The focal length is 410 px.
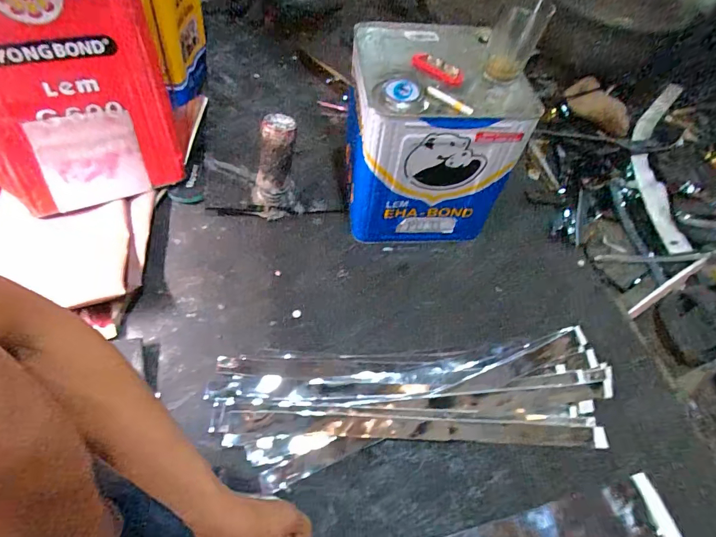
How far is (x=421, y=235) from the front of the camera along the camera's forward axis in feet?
2.324

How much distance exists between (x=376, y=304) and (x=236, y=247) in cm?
25.8

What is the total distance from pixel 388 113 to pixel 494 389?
40.1cm

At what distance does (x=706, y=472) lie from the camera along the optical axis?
55.7 centimetres

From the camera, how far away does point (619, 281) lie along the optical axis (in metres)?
0.726

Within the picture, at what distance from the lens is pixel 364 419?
54.1cm

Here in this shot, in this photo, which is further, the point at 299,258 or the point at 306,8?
the point at 306,8

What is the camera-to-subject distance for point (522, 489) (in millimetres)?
529

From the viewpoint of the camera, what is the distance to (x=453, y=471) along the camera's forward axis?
1.762 feet

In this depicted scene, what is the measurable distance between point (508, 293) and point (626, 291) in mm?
223

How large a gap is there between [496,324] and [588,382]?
0.474 feet

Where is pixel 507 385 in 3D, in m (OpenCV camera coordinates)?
(0.208, 0.163, 0.570)

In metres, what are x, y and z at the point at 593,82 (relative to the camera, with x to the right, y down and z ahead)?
(0.580, -0.458, 1.007)

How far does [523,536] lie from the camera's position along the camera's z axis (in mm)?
496

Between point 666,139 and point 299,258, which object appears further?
point 666,139

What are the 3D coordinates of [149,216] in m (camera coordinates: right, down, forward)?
(-0.359, -0.090, 0.702)

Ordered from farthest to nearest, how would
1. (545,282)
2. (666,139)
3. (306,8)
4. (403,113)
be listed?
(306,8), (666,139), (545,282), (403,113)

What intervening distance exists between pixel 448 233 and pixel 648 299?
0.361 metres

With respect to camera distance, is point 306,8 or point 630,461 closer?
point 630,461

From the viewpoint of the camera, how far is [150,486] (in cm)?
35.7

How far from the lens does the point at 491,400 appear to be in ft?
1.857

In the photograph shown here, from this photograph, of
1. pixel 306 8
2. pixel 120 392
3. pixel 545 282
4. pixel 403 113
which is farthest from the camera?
pixel 306 8

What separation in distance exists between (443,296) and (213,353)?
362mm
